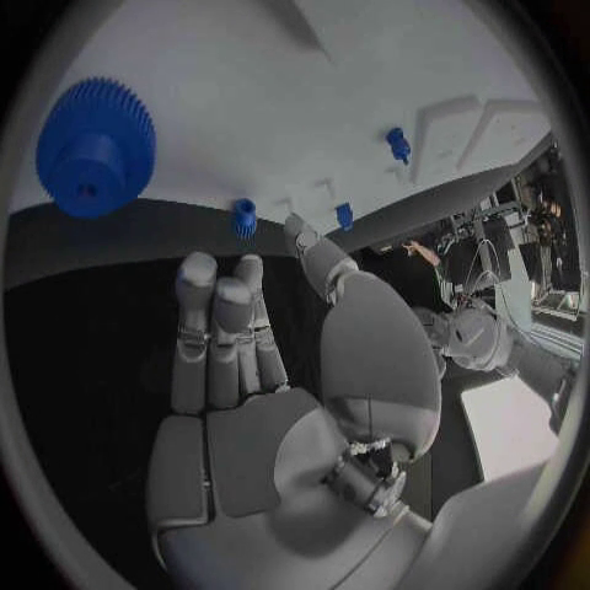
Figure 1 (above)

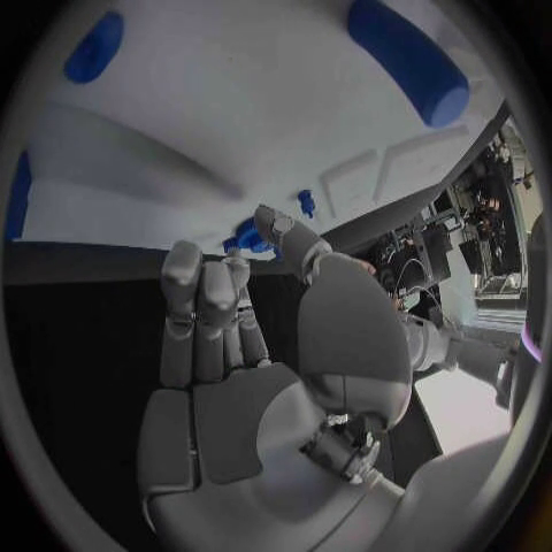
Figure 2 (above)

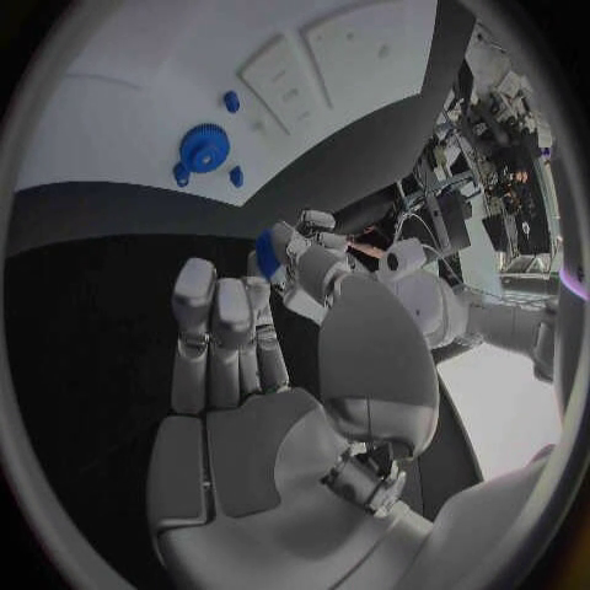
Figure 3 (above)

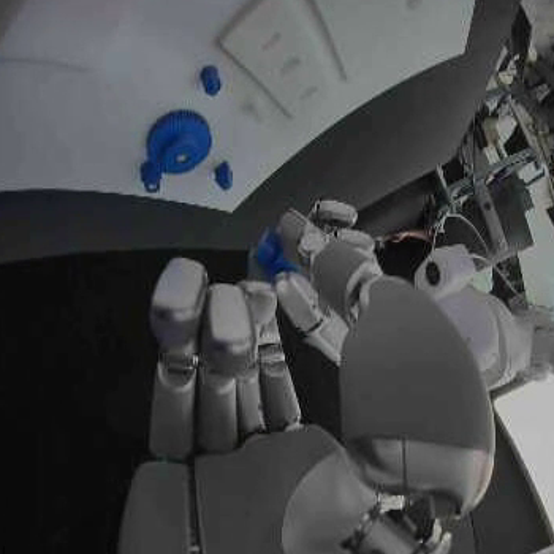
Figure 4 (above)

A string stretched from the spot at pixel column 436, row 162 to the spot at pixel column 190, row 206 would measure 585 millimetres.
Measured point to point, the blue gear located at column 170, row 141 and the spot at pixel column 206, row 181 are 92 millimetres apart.
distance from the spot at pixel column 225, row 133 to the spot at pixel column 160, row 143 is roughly 68 millimetres
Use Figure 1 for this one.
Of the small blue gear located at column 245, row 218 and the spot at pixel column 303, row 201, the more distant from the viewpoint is the spot at pixel column 303, row 201.
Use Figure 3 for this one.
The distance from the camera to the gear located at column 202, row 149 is 143 millimetres.
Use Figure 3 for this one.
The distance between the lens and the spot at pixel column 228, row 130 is 153 millimetres.
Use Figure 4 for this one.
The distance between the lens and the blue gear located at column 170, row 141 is 163 millimetres.
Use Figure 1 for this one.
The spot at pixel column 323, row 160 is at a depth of 109 millimetres.
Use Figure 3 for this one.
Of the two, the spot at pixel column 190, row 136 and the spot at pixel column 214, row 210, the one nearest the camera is the spot at pixel column 190, row 136.
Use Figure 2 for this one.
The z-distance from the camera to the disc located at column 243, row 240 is 167 millimetres.
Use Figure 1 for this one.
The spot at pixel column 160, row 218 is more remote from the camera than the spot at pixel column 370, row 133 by 23 millimetres.
